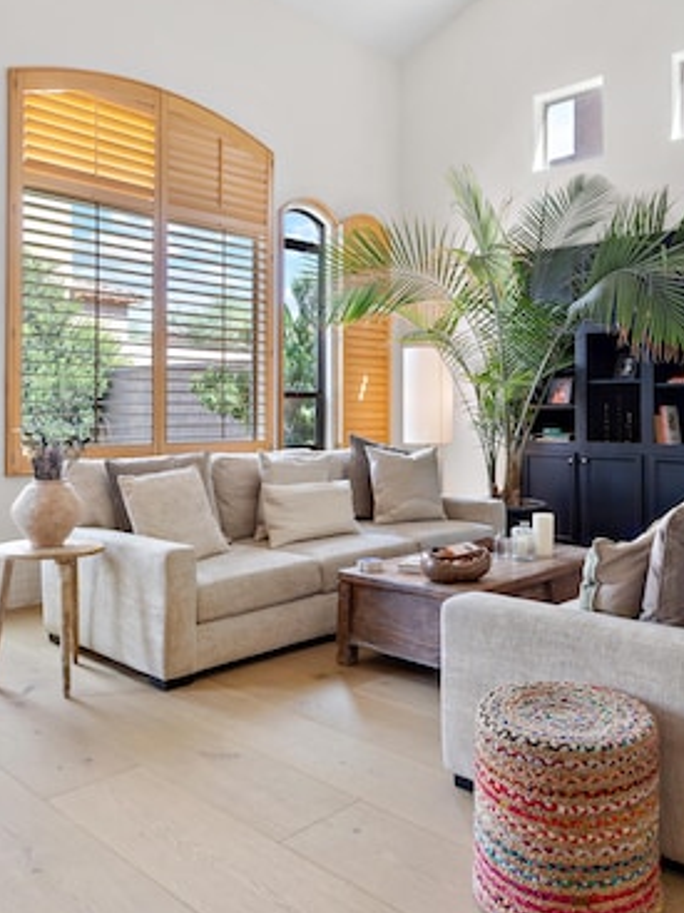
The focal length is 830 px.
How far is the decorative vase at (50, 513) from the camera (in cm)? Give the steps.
Opposite edges: (10, 513), (81, 513)
Physical size: about 26.7 cm
Apparent size = 81 - 10 = 71 px
Distance = focal length * physical size / apparent size = 830 * 26.7 / 71 = 312.1 cm
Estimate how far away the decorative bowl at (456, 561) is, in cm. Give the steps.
Opposite edges: (420, 567), (491, 560)
Physical size: about 28.0 cm
Apparent size = sqrt((491 - 420)^2 + (567 - 560)^2) = 71 px
Distance = focal length * physical size / apparent size = 830 * 28.0 / 71 = 327.3 cm
